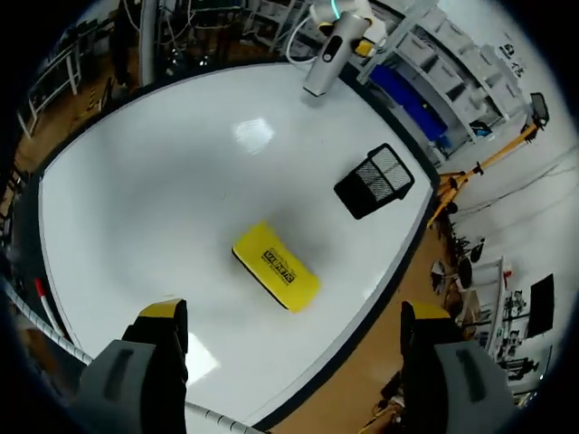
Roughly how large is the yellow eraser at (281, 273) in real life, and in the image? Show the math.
True span: about 10.9 cm
Edge pixels: (245, 233), (308, 302)
Span in the image = sqrt((308 - 245)^2 + (302 - 233)^2) = 93 px
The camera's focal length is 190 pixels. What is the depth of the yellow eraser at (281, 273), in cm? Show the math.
Depth = focal length * true span / span in the image = 190 * 10.9 / 93 = 22.3 cm
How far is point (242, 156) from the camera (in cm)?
27.4
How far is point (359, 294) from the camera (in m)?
0.27
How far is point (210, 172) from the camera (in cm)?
24.8
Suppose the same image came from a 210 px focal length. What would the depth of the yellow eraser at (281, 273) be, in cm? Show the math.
Depth = focal length * true span / span in the image = 210 * 10.9 / 93 = 24.6 cm
